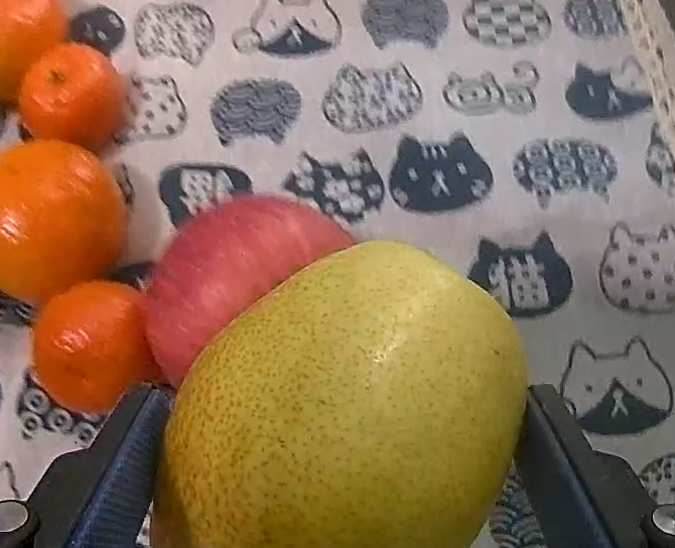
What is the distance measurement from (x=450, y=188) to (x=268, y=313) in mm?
154

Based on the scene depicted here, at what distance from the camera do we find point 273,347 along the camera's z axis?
0.10 meters

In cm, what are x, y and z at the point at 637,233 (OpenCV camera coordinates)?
(11.4, -1.5, 21.8)

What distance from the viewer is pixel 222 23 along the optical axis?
0.28 m

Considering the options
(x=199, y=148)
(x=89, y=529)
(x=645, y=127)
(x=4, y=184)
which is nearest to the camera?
(x=89, y=529)

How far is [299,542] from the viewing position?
8.6 cm

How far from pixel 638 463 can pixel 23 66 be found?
29.7 cm

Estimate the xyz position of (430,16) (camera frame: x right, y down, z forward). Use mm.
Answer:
(45, -122, 277)

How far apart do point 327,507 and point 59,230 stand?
159 millimetres

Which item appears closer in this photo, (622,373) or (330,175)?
(622,373)

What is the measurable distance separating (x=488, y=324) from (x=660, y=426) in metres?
0.14

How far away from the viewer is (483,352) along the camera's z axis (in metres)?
0.10

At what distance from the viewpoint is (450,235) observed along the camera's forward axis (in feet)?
0.78

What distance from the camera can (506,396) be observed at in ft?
0.33

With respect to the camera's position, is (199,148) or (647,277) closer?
(647,277)

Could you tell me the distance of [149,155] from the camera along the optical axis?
26.0 cm

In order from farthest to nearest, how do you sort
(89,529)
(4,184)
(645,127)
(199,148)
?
(199,148) > (645,127) > (4,184) > (89,529)

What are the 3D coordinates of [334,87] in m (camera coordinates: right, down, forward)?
(-0.001, -0.084, 0.270)

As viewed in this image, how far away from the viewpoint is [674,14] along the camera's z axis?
30.2cm

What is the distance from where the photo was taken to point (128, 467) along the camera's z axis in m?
0.09

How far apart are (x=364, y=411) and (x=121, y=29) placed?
0.868 ft

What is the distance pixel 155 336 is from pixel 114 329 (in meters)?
0.03

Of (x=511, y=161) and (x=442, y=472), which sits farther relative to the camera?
(x=511, y=161)
